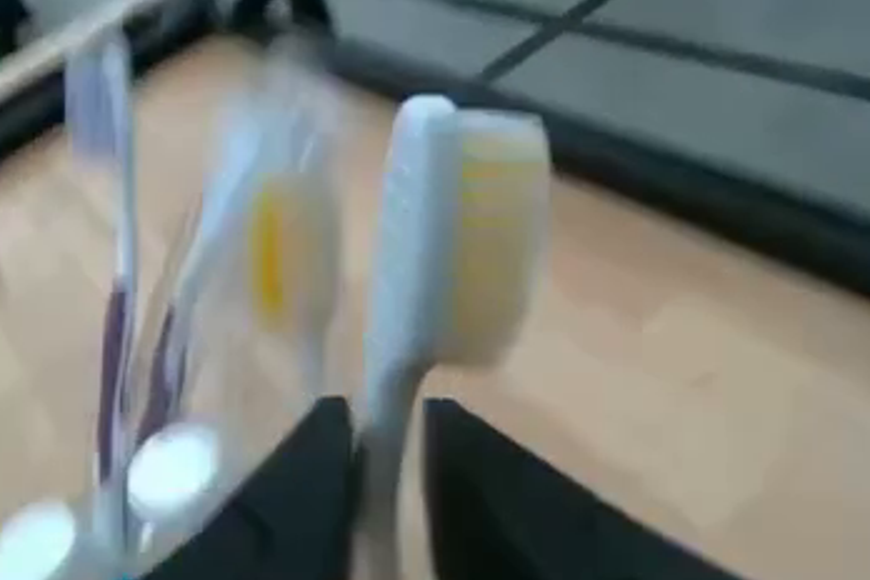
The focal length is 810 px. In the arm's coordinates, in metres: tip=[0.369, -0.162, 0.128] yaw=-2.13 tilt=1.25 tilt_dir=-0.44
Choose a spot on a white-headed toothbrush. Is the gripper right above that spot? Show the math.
White-headed toothbrush: pixel (428, 251)
Spot straight below the gripper: (397, 434)
Error right in the image: about 0.012 m
Error up in the image: about -0.001 m
Image right, in the arm's axes = (cos(yaw), sin(yaw)) = (cos(-2.13), sin(-2.13)) = (-0.531, -0.848)
Image up, in the arm's axes = (-sin(yaw), cos(yaw)) = (0.848, -0.531)
Move = error right * image right + error up * image up = 0.012 * (-0.531, -0.848) + (-0.001) * (0.848, -0.531) = (-0.007, -0.010) m
Target = tip + move = (0.369, -0.162) + (-0.007, -0.010) = (0.362, -0.172) m
Length of the move = sqrt((-0.007)^2 + (-0.010)^2) = 0.012 m
Lined up (within 0.02 m)? 0.012 < 0.02, so yes
